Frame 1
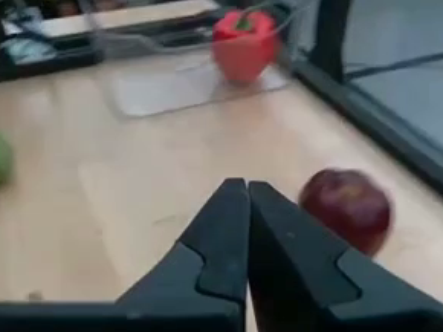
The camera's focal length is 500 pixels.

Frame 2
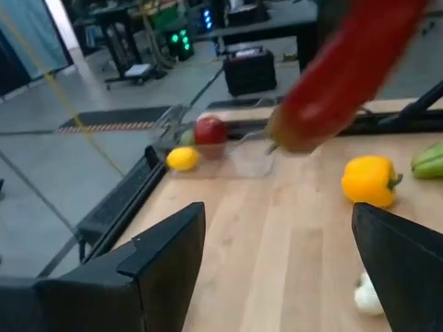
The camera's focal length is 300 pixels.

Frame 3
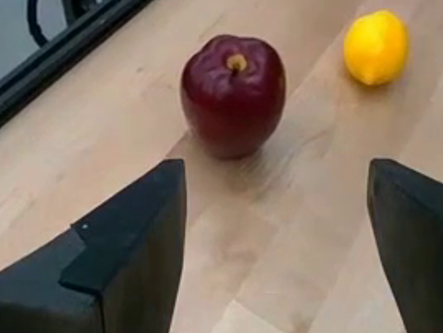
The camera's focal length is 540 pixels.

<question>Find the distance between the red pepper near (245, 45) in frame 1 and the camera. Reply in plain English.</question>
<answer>Close to 585 mm.</answer>
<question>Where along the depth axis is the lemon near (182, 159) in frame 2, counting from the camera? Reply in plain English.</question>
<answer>The camera is 624 mm from the lemon near (182, 159) in frame 2.</answer>
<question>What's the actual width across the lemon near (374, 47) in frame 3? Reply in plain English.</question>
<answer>I'd estimate 51 mm.</answer>
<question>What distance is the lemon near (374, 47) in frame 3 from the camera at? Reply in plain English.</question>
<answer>Close to 414 mm.</answer>
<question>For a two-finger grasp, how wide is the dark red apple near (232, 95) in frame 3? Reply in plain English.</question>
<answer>Probably around 67 mm.</answer>
